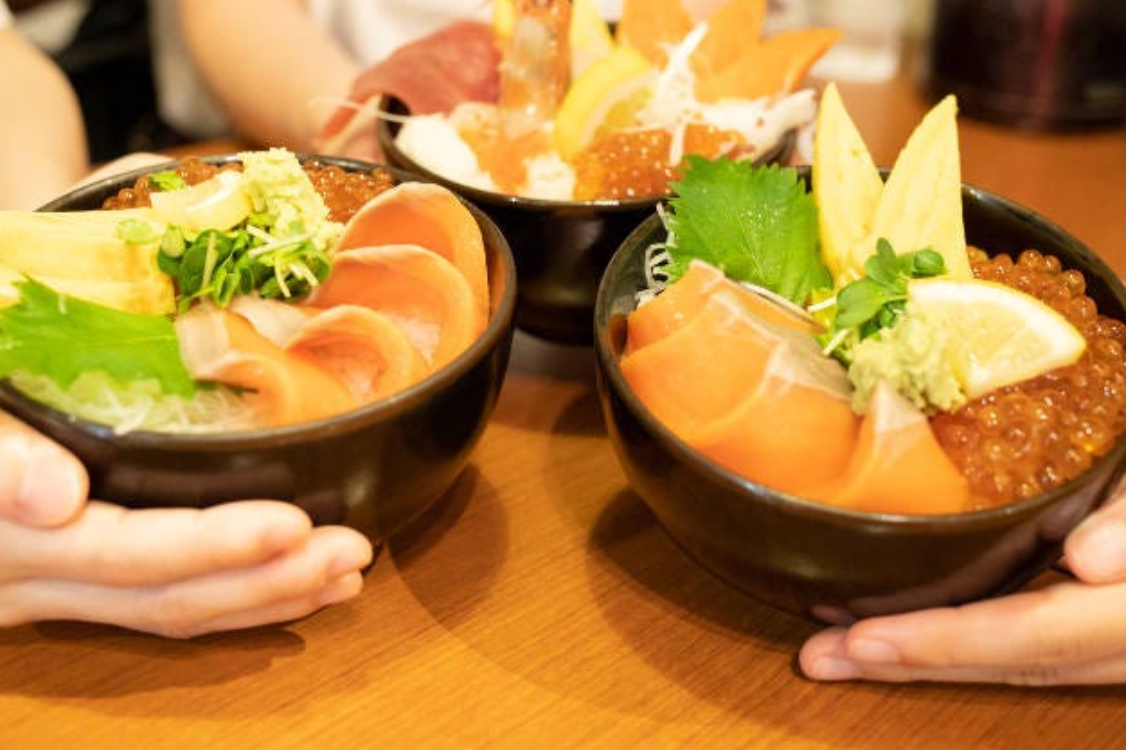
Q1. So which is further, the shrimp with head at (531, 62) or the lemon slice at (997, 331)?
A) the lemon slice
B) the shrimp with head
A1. B

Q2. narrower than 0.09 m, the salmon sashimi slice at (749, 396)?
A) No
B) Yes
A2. B

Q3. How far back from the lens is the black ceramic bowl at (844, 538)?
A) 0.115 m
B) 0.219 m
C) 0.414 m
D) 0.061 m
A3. C

